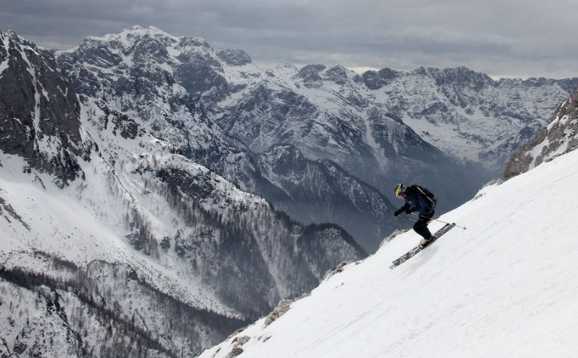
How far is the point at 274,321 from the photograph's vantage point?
4320cm

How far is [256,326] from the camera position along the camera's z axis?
47219 mm

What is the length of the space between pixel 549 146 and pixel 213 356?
46.5 m

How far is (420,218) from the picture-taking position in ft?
101

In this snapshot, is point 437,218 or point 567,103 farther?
point 567,103

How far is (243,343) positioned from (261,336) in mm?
2642

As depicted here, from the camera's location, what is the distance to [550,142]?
2639 inches

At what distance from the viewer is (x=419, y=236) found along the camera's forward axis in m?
37.7

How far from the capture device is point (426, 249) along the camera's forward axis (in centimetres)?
3056

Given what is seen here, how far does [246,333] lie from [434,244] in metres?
21.4

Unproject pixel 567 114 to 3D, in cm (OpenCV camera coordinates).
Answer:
(3491, -807, 6926)

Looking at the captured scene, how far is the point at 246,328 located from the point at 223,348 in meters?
5.91

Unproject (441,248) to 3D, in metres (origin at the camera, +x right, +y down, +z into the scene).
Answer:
(7.94, 3.64, 29.05)

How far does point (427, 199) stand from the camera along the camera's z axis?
30987 mm

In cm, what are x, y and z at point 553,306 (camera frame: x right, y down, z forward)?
(830, 401, 1741)

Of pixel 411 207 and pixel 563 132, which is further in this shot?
pixel 563 132

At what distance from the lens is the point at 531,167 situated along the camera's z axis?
65.5m

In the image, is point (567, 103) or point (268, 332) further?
point (567, 103)

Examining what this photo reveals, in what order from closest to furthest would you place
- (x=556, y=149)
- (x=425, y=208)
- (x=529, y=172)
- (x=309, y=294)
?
1. (x=425, y=208)
2. (x=529, y=172)
3. (x=309, y=294)
4. (x=556, y=149)

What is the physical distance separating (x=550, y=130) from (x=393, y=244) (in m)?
39.1

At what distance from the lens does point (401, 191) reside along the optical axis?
3173cm

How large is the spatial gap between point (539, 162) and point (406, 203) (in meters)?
41.0

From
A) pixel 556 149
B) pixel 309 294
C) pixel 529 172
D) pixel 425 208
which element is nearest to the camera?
pixel 425 208
